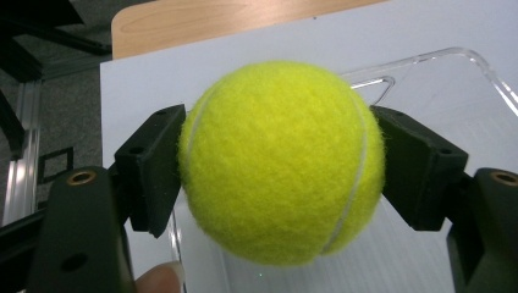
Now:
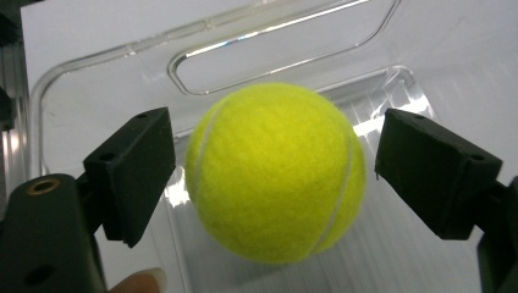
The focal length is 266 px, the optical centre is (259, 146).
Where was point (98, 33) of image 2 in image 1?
[160, 86]
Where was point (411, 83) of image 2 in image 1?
hidden
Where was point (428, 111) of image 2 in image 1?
hidden
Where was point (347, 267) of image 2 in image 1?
[359, 279]
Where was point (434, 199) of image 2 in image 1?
on the gripper
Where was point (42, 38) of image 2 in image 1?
[115, 87]
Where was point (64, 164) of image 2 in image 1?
hidden
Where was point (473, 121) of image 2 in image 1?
hidden
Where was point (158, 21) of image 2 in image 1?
[208, 79]
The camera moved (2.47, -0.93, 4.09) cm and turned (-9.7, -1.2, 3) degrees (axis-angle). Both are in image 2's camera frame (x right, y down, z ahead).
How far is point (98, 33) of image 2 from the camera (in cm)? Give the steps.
Same point in image 1: (160, 86)
Lens distortion: small
Without the rotation = (160, 86) rotated by (9.7, 1.2, -3) degrees = (157, 43)
Shift in x = 157 - 98 = 59 px
Pixels from centre = 157 - 259 = -102 px
Depth = (focal length × move right - pixels from centre × move ahead) / shift = (266 × 2.47 - (-102) × 4.09) / 59 = (657.02 - (-417.18)) / 59 = 1074.2 / 59 = 18.2 cm
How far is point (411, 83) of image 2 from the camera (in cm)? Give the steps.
Same point in image 1: hidden, so can't triangulate
Depth by eye ≈ 14.5 cm
